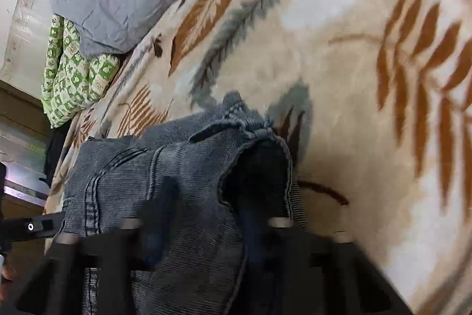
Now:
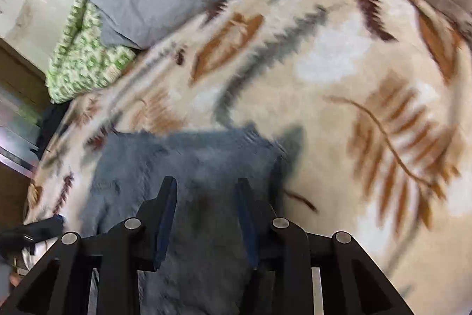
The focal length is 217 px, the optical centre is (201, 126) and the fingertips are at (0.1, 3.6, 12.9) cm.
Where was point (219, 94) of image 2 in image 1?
[197, 74]
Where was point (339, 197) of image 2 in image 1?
[377, 176]
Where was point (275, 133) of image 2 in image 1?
[269, 102]
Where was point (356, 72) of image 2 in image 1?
[357, 3]
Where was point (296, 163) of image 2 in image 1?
[304, 136]
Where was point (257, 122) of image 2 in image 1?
[242, 92]
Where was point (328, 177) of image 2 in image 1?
[354, 147]
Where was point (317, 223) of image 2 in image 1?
[348, 218]
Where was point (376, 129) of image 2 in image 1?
[407, 65]
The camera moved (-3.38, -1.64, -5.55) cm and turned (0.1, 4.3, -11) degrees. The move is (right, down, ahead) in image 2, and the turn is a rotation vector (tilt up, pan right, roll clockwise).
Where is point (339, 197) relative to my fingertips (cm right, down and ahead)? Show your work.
Same point in image 1: (377, 176)
Lens distortion: too large to triangulate
Estimated depth ≈ 14.1 cm
Right of the camera ≈ 11.0 cm
Down from the camera ≈ 5.7 cm
From the fingertips = (right, down, depth) − fingertips = (11.0, 5.7, 14.1) − (0.1, 3.6, 12.9) = (10.9, 2.1, 1.2) cm
Would the fingertips close on that exact spot? no
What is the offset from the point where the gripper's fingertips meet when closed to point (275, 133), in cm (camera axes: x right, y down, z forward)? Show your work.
Same point in image 1: (269, 102)
Lens distortion: small
Without the rotation = (269, 102) rotated by (-0.1, -4.3, 11) degrees = (255, 114)
Shift in x = 255 − 275 = -20 px
Pixels from centre = 255 − 201 = 54 px
Depth = (focal length × move right − pixels from centre × move ahead) ÷ shift = (217 × (-3.38) − 54 × (-5.55)) ÷ (-20) = (-733.46 − (-299.7)) ÷ (-20) = -433.76 ÷ (-20) = 21.7 cm
Right of the camera ≈ 7.6 cm
Down from the camera ≈ 0.8 cm
From the fingertips = (right, down, depth) − fingertips = (7.6, 0.8, 21.7) − (0.1, 3.6, 12.9) = (7.5, -2.8, 8.8) cm
Would the fingertips close on that exact spot? no
